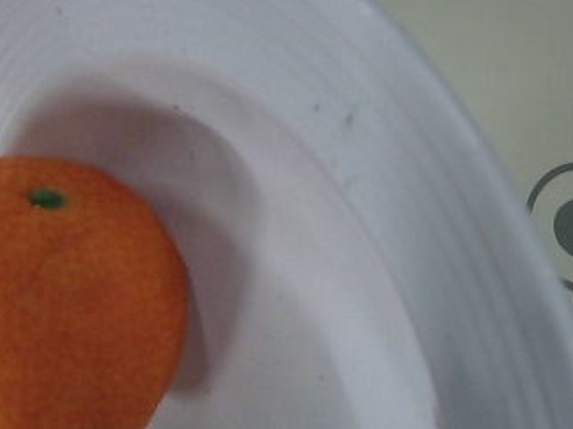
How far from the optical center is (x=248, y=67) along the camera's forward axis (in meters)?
0.150

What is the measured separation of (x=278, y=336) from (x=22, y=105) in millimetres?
80

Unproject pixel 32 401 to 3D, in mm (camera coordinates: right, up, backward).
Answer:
(-50, -38, -176)

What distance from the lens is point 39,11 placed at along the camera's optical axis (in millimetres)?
179

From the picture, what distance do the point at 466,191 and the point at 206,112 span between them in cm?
7.1

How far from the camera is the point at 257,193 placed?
0.181m

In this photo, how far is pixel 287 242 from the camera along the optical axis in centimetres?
18.0

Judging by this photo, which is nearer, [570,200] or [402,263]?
[402,263]

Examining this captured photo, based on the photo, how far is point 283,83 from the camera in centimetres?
14.5

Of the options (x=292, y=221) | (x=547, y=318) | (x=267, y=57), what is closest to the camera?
(x=547, y=318)

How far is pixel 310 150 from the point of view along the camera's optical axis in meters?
0.150

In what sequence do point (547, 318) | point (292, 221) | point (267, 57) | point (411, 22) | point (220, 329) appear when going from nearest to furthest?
1. point (547, 318)
2. point (267, 57)
3. point (292, 221)
4. point (220, 329)
5. point (411, 22)

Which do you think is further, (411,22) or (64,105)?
(411,22)

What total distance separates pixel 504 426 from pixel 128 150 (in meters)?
0.115

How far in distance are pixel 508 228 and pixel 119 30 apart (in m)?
0.092

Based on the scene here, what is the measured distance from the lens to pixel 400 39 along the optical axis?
12.5 centimetres

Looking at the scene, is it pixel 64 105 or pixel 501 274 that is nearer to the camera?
pixel 501 274

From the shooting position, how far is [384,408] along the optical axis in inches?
6.54

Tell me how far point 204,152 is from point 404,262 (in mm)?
66

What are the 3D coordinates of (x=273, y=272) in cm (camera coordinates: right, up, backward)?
(-0.3, -1.3, -18.6)

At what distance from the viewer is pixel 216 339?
7.86 inches

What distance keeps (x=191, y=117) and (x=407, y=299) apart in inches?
2.72

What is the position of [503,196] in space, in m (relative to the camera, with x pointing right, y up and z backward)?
(0.032, 0.003, -0.118)
